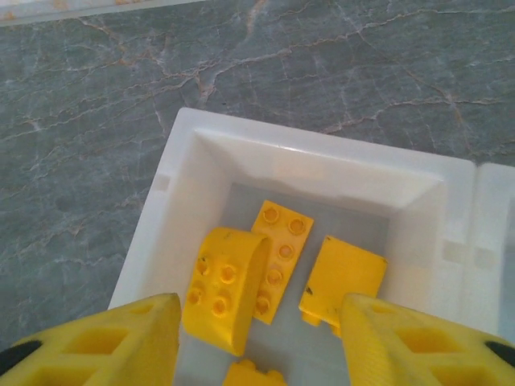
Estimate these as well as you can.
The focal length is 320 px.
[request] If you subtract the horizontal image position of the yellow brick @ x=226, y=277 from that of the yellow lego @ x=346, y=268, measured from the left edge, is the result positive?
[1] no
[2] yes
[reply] [2] yes
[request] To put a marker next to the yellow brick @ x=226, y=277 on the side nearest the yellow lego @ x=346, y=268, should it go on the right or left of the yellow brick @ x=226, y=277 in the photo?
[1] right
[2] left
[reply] [1] right
